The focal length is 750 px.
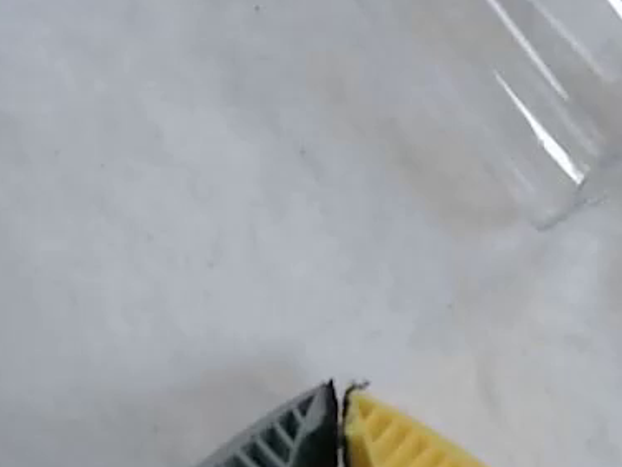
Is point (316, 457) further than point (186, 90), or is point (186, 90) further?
point (186, 90)

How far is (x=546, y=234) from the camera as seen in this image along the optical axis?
0.143 metres

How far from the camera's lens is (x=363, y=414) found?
0.120 metres

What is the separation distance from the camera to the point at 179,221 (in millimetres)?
151

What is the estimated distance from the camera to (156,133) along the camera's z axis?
153mm

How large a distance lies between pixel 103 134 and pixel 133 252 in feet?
0.079

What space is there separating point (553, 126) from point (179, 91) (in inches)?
2.92

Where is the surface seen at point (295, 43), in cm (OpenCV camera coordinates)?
(-0.3, -3.8, 15.3)

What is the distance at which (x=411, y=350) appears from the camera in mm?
142

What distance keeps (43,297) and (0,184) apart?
0.024 m

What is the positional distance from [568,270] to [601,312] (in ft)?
0.033

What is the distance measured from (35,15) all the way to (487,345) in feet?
0.362

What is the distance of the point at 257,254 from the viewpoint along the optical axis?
14.8 centimetres

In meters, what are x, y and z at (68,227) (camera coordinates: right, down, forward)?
(-0.047, -0.001, 0.152)

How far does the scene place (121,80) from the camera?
15.5 cm

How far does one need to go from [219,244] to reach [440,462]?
6.4 cm

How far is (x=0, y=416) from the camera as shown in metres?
0.149

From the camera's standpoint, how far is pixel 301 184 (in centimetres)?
14.9

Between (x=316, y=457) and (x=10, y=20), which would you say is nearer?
(x=316, y=457)

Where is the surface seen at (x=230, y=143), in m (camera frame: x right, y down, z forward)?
(-0.016, -0.018, 0.152)
